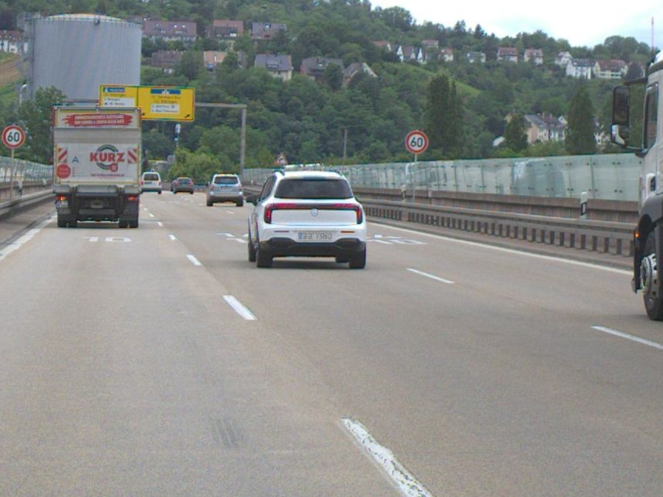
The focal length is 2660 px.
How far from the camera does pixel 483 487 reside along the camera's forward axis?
13239mm

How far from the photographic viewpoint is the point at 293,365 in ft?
71.0

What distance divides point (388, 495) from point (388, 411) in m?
4.63

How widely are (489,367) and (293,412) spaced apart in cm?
474

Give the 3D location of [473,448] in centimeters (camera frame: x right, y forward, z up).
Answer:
(80, 1507, -112)

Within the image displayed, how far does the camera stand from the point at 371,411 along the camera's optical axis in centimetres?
1751

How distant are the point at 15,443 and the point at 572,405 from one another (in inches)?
184

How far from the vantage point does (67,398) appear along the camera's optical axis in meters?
18.2

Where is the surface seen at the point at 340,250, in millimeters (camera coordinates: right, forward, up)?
(154, 44370, -20)

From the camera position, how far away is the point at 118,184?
7597cm

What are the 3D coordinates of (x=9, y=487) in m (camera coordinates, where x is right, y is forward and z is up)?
(-1.57, 12.90, -1.16)

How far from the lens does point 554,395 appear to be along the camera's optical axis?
19.0 meters

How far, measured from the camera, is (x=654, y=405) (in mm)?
18245

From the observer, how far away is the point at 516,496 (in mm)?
12843

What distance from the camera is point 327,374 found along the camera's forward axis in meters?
20.7

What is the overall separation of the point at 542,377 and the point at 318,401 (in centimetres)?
306
